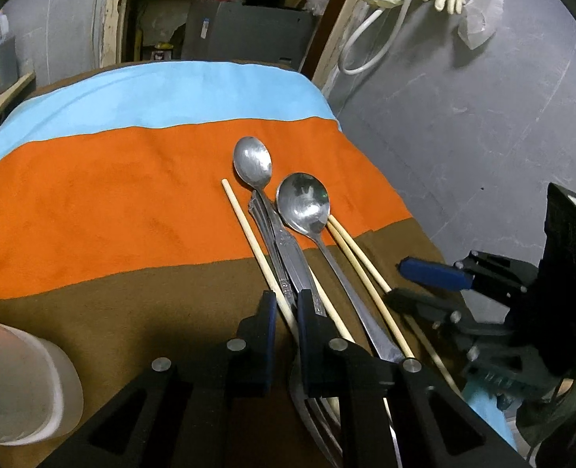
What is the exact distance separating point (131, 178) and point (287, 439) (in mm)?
190

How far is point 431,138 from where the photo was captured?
0.600 meters

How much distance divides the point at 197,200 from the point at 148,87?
18.5 centimetres

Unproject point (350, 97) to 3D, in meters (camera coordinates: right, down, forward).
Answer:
(0.247, -0.536, 0.822)

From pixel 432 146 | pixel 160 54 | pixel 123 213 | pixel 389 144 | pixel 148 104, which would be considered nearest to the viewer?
pixel 123 213

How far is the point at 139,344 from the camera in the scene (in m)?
0.093

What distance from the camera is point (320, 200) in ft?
0.567

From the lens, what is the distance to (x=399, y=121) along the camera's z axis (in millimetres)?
680

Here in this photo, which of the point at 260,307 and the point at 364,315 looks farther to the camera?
the point at 364,315

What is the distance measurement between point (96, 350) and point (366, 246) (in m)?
0.189

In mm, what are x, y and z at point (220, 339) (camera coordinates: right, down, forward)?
(-33, 52, 109)

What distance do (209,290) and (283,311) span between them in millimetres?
41

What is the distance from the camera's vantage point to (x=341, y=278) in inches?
6.02

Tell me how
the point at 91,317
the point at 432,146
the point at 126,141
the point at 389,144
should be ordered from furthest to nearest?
the point at 389,144
the point at 432,146
the point at 126,141
the point at 91,317

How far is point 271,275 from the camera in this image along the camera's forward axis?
5.41 inches

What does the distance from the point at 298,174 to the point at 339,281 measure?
0.081 m

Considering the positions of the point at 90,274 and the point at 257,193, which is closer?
the point at 90,274

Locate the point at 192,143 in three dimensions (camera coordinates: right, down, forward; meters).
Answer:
(-0.083, -0.080, 0.191)

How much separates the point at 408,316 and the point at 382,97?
2.649 ft

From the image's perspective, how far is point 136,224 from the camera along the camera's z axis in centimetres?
13.0

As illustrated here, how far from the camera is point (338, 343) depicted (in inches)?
3.12

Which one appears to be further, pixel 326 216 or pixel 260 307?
pixel 326 216

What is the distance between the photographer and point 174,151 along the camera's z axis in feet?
0.584
